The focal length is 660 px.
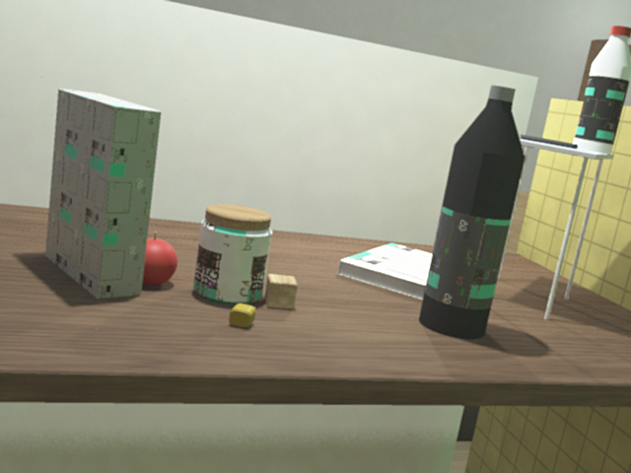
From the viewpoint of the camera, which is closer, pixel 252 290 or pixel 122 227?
pixel 122 227

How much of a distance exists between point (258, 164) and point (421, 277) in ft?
1.56

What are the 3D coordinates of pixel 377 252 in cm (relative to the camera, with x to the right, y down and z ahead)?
(10.4, 2.7, 110.9)

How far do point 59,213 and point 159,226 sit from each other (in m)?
0.31

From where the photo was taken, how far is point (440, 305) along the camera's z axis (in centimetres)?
82.3

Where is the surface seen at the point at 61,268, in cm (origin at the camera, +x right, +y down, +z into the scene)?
(-31.5, 4.0, 84.1)

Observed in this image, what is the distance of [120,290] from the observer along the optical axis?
776 mm

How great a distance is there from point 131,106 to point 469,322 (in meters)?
0.47

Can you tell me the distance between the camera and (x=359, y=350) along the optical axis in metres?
0.73

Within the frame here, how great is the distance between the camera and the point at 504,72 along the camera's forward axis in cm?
141.6

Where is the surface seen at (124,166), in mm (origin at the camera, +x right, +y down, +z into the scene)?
(-209, -77, 739)

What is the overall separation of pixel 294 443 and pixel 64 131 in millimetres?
947

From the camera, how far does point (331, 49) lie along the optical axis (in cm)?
130.7

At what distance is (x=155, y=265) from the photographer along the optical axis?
80.9cm

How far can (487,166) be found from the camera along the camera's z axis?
77.5cm

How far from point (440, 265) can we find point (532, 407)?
65.3cm

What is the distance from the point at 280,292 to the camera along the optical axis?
820 mm

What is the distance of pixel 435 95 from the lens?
1.39m

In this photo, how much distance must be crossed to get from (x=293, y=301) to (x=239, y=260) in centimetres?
8.8
